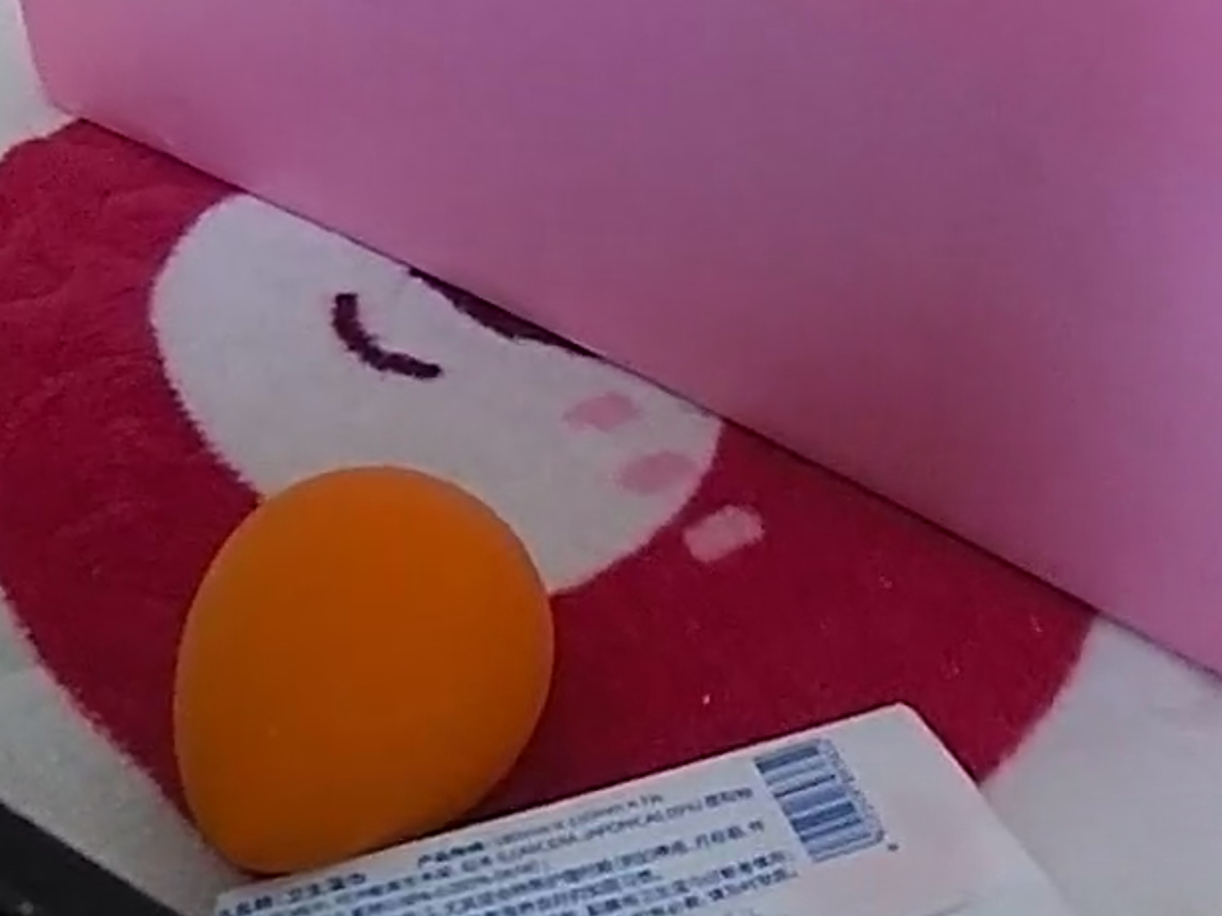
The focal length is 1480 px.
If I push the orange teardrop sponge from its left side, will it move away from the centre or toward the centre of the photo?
Toward the centre.
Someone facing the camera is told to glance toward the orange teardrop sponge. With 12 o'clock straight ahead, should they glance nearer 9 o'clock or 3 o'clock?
3 o'clock.
